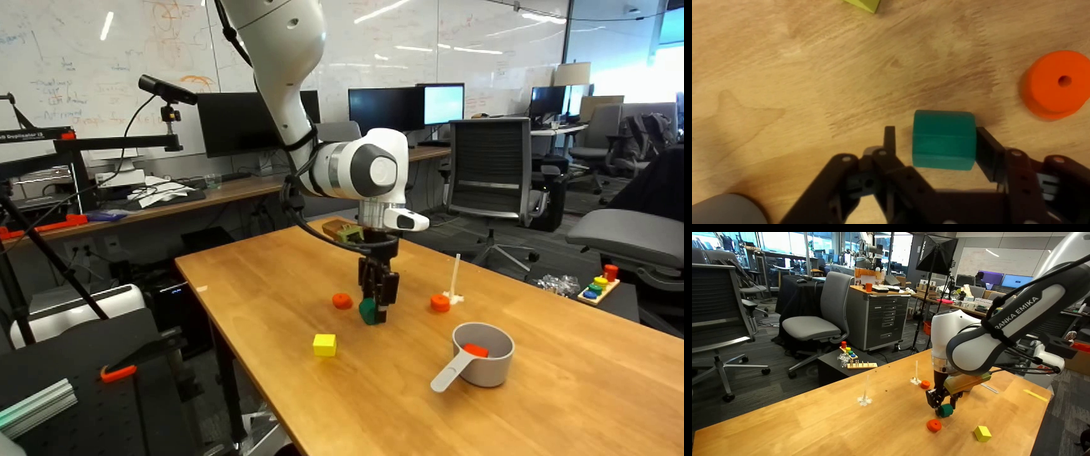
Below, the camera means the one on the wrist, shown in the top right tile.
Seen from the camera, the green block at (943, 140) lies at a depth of 5in.
